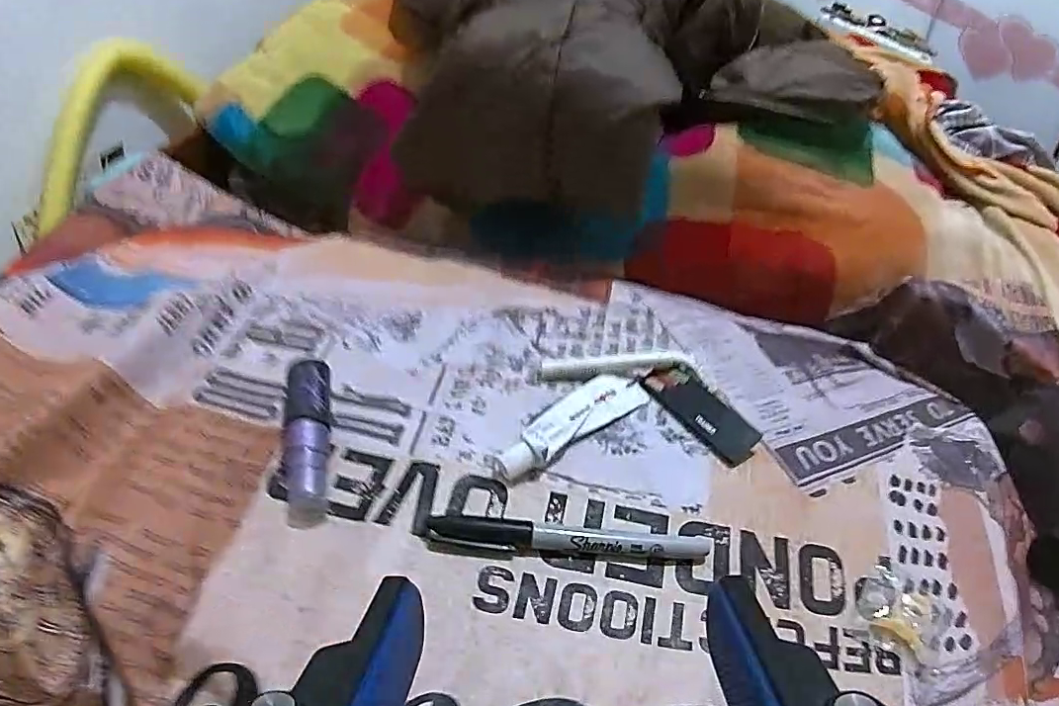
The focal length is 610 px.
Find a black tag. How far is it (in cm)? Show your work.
Pixel: (714, 423)
Edge pixels: (658, 371), (750, 457)
Apparent span = sqrt((750 - 658)^2 + (457 - 371)^2) = 126 px
Real span ≈ 7.3 cm
Distance = focal length * real span / apparent span = 610 * 7.3 / 126 = 35.3 cm
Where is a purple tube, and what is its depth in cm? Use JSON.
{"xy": [308, 443], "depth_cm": 27.3}
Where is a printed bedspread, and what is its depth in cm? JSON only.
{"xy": [565, 698], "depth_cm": 22.9}
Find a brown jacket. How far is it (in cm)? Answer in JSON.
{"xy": [566, 57], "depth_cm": 33.6}
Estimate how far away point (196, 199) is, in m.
0.517
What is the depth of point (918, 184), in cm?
49.5
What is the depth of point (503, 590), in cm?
25.7
